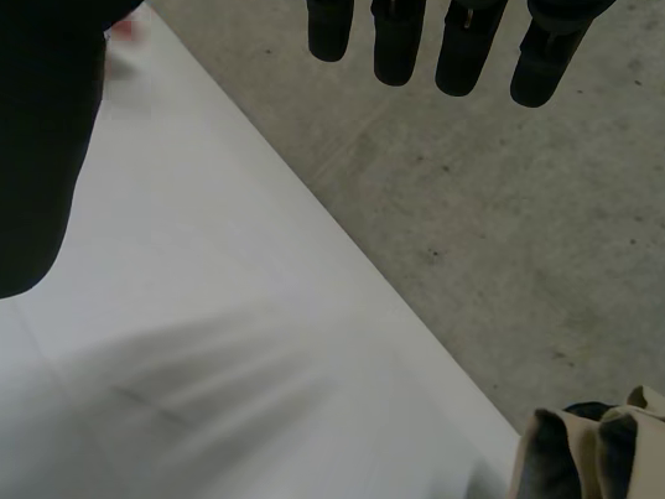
please estimate depth for the spot at pixel (650, 238)
Reply in plain English. The spot at pixel (650, 238) lies at roughly 592 mm from the camera.
Where along the depth axis is the spot at pixel (160, 125), counting from the camera? Reply in plain English. In camera coordinates, the spot at pixel (160, 125) has a depth of 498 mm.
Does the spot at pixel (316, 384) lie beyond 220 mm of the camera? yes
Between the spot at pixel (629, 237) and the spot at pixel (321, 109), what's closest to the camera? Reply in plain English. Checking the spot at pixel (629, 237) against the spot at pixel (321, 109), the one with less depth is the spot at pixel (629, 237).
how far away is the spot at pixel (138, 368) from the camera in this shot
Reply in plain English. The camera sees the spot at pixel (138, 368) at a depth of 249 mm.
What's the camera depth reading for the spot at pixel (634, 120)? Reply in plain English. The distance from the camera to the spot at pixel (634, 120) is 596 mm.
